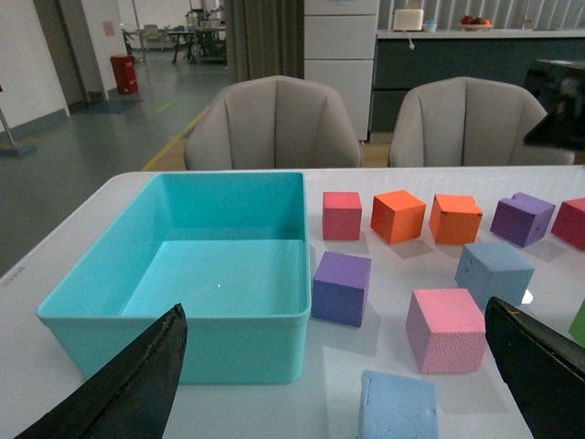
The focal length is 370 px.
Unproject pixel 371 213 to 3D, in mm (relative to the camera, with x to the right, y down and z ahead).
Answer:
(131, -19, 604)

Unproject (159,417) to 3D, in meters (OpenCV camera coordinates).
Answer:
(-0.031, 0.045, 0.084)

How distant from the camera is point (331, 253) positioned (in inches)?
17.57

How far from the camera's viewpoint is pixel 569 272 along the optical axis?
1.676ft

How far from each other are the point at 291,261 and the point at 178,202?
0.21m

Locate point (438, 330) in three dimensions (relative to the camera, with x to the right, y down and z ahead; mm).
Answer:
(136, 99, 339)

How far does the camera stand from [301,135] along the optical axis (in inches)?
40.51

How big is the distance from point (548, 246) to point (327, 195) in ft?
1.17

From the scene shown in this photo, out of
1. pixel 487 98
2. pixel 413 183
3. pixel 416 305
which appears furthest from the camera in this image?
pixel 487 98

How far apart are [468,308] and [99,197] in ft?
2.29

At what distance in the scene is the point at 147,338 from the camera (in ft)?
0.27

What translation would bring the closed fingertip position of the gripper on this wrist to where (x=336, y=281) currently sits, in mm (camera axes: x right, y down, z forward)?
(40, 40, 298)

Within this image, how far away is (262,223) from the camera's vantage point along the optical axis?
0.61 m

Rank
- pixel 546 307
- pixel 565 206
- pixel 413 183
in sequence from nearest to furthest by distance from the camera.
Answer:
pixel 546 307, pixel 565 206, pixel 413 183

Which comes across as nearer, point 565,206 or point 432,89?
point 565,206

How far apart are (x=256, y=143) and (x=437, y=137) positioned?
0.52 meters

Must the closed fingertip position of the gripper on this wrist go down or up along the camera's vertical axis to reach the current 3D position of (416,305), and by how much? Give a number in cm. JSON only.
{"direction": "down", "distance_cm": 6.2}

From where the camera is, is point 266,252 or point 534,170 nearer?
point 266,252

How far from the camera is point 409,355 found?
0.39 m

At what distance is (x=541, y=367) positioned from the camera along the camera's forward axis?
7.9 centimetres

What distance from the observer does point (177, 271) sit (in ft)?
1.71

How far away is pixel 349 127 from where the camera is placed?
0.97 metres

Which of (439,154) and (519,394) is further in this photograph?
(439,154)

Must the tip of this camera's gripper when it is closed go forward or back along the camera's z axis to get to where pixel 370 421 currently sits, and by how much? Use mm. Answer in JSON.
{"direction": "forward", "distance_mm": 163}

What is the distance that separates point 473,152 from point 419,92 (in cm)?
23.3

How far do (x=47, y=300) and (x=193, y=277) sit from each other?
8.19 inches

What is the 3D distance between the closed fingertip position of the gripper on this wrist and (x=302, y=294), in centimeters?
32.0
